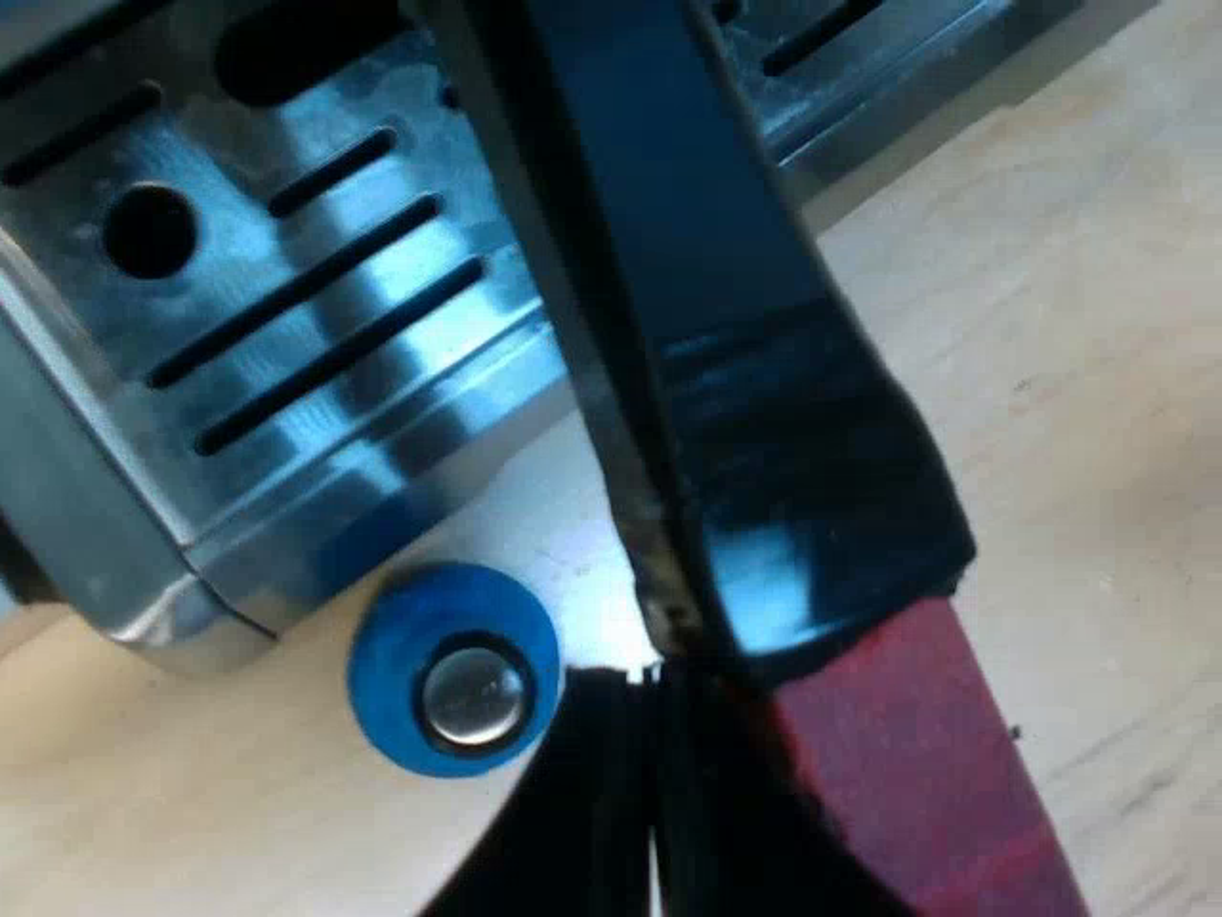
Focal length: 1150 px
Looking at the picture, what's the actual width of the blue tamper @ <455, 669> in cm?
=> About 4.8 cm
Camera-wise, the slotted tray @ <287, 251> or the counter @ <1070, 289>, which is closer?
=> The slotted tray
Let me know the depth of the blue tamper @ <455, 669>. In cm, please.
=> About 26.3 cm
